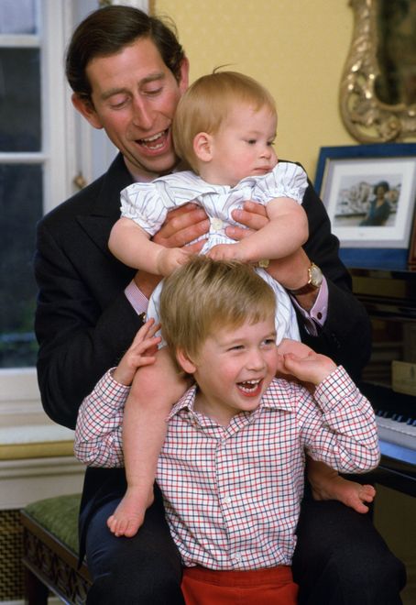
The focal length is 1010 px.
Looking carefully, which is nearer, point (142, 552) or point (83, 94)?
point (142, 552)

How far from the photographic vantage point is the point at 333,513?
6.51 ft

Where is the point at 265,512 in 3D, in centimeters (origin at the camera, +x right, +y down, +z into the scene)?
(11, 40, 193)

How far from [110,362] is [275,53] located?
1.61m

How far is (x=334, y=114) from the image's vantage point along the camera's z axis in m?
3.47

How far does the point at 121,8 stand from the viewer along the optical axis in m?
2.34

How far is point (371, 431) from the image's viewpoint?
1876mm

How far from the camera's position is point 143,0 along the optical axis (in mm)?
3154

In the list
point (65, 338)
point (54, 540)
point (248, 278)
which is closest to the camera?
point (248, 278)

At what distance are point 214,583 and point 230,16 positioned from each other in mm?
2024

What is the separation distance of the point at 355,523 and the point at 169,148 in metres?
0.92

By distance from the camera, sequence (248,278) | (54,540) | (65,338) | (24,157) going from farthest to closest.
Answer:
(24,157), (54,540), (65,338), (248,278)

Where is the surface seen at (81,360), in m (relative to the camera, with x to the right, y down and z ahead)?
(-0.27, 0.13, 2.19)

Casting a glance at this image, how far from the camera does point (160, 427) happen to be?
1.93 meters

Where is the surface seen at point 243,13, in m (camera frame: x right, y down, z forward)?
(0.12, -0.95, 3.33)

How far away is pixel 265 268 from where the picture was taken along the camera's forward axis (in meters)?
2.05

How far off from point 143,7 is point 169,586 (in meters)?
1.96

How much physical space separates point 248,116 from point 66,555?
1.35 m

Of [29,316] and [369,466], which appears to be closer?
[369,466]

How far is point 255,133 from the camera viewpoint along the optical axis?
1996 mm

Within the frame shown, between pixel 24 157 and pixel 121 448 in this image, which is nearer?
pixel 121 448

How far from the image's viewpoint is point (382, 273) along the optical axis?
255 centimetres

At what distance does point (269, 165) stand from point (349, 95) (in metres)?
1.53
